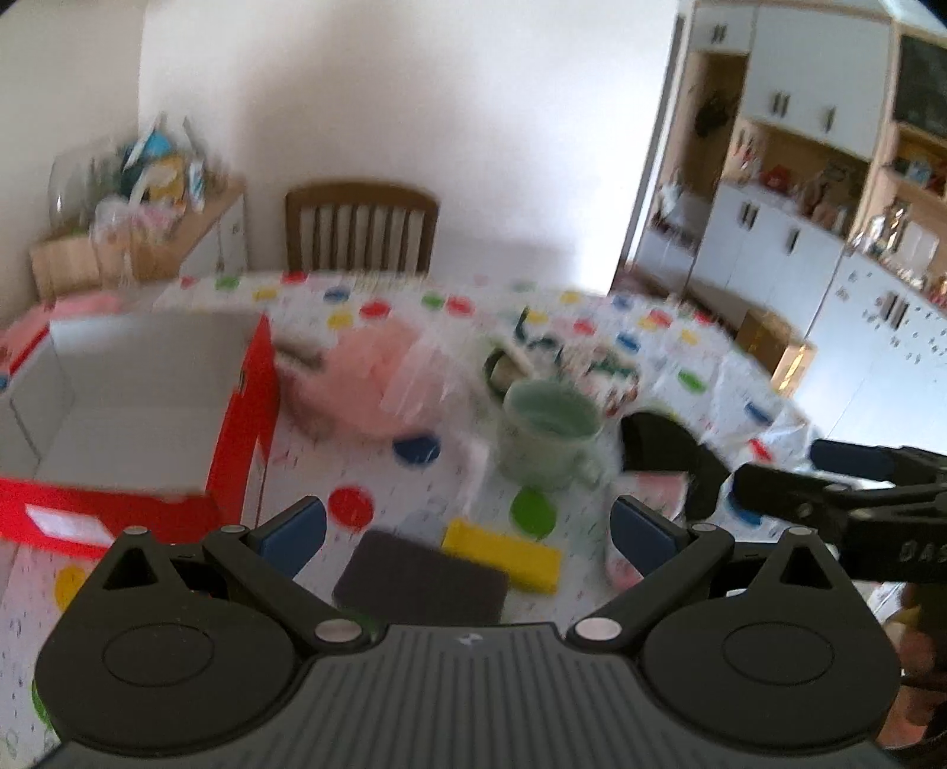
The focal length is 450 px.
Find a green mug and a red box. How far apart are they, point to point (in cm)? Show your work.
Green mug: pixel (567, 414), depth ≈ 39.7 cm
Red box: pixel (146, 420), depth ≈ 36.7 cm
Difference in the image plane ≈ 42.0 cm
Depth difference = 39.7 − 36.7 = 3.0 cm
Distance = √(difference in the image plane² + depth difference²) = √(42.0² + 3.0²) = 42.1 cm
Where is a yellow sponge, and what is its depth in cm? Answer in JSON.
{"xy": [531, 564], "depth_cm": 31.0}
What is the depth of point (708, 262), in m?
2.335
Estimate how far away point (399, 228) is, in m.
1.202
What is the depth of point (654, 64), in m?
1.044
